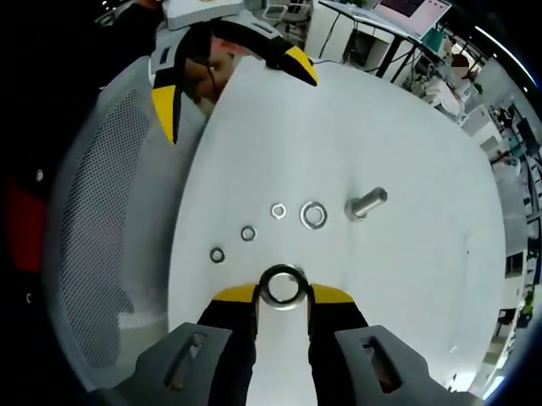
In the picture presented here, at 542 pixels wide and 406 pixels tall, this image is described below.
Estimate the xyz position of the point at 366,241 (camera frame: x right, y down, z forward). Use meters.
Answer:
(0.119, 0.046, 0.217)

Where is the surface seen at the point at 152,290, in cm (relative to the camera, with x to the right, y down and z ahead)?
(-18.3, 12.2, 19.4)

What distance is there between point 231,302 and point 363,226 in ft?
0.664

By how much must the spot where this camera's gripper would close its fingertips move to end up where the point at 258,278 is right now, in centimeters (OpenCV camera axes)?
(-2.6, 2.1, 6.9)

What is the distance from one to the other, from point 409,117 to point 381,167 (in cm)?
22.9

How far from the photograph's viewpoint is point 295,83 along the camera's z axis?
0.978 ft

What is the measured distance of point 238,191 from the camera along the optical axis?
22.3cm

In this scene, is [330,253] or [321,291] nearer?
[321,291]

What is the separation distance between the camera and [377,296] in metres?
0.196

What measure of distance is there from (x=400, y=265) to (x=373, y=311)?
7.9 cm

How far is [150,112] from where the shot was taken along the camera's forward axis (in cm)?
16.0

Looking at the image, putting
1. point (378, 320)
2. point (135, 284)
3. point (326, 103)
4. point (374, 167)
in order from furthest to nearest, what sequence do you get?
point (326, 103) → point (374, 167) → point (378, 320) → point (135, 284)

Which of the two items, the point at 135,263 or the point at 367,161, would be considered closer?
the point at 135,263

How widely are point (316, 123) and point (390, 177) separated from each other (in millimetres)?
152

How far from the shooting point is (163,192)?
8.09 inches

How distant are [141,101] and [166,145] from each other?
0.242 feet

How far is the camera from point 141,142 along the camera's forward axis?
0.161m

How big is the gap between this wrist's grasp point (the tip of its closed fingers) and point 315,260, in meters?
0.090

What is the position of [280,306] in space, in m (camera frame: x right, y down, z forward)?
(0.002, 0.076, 0.122)

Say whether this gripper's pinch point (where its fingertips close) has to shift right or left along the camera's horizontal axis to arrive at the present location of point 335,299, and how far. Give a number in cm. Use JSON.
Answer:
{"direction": "right", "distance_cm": 2.6}

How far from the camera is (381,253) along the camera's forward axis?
214 millimetres

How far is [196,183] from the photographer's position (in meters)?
0.221

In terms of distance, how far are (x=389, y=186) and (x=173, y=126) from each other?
290mm

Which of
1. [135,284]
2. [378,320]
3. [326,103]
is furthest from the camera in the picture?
[326,103]

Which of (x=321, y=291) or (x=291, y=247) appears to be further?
(x=291, y=247)

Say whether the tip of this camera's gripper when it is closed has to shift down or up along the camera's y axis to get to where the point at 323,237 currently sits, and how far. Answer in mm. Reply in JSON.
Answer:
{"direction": "up", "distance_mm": 25}

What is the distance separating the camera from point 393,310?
0.624 feet
